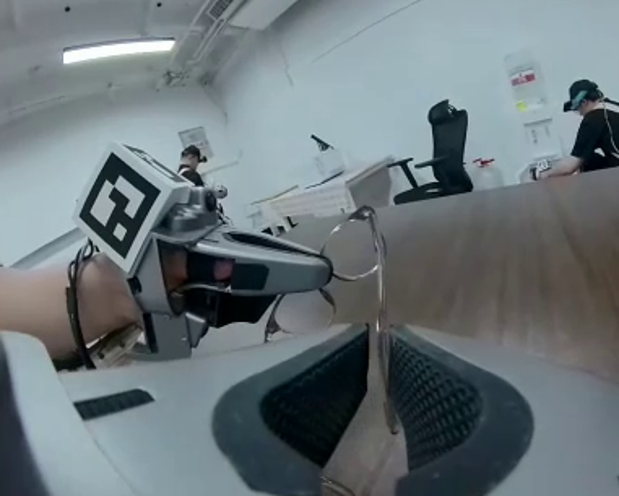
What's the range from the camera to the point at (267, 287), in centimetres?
18.9
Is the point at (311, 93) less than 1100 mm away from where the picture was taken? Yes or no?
no
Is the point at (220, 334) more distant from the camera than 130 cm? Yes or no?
no
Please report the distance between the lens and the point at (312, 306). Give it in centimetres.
47.5
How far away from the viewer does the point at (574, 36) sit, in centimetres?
71.1
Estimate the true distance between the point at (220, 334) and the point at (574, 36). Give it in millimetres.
2726
